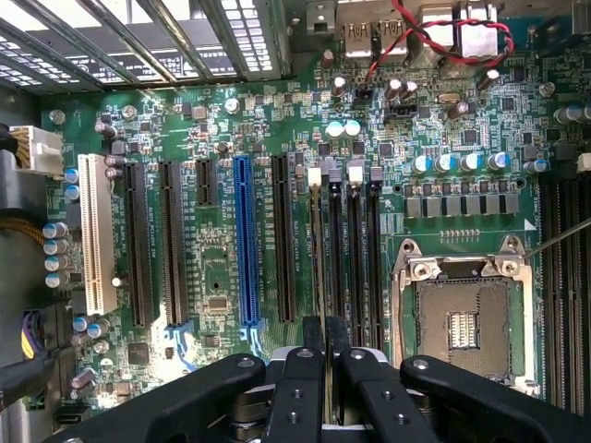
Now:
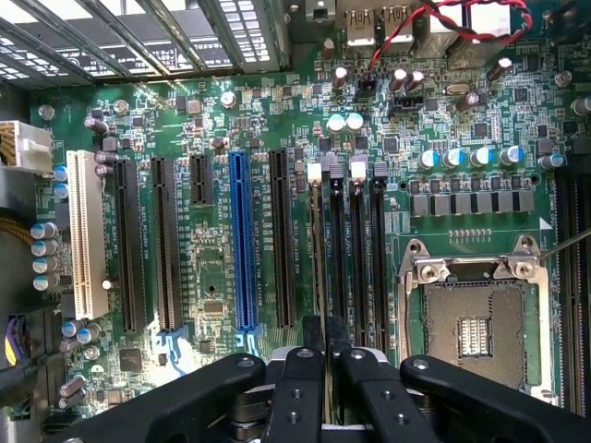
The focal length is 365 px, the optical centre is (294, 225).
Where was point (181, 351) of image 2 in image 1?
[187, 344]
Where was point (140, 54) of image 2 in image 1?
[148, 62]
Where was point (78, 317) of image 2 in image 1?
[90, 313]
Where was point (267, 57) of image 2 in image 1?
[270, 67]
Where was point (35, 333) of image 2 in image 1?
[48, 328]
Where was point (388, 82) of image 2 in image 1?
[384, 91]
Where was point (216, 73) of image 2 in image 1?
[220, 80]
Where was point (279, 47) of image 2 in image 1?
[281, 57]
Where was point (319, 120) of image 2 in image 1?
[318, 126]
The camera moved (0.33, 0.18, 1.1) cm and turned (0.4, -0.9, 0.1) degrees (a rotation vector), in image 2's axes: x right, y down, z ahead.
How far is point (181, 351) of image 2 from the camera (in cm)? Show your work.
In image 1: (187, 344)
Lens distortion: small
Corrected for the turn = (187, 344) rotated by (-0.4, 0.9, -0.1) degrees = (193, 346)
Parallax in x = 193 - 181 = 12 px
Pixels from centre = 193 - 294 = -101 px
Depth = (focal length * move right - pixels from centre * move ahead) / parallax = (365 * 0.33 - (-101) * 1.1) / 12 = (120.45 - (-111.1)) / 12 = 231.55 / 12 = 19.3 cm
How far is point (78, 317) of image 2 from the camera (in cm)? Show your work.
In image 1: (90, 313)
Lens distortion: small
Corrected for the turn = (90, 313) rotated by (-0.4, 0.9, -0.1) degrees = (97, 315)
Parallax in x = 97 - 78 = 19 px
Pixels from centre = 97 - 294 = -197 px
Depth = (focal length * move right - pixels from centre * move ahead) / parallax = (365 * 0.33 - (-197) * 1.1) / 19 = (120.45 - (-216.7)) / 19 = 337.15 / 19 = 17.7 cm
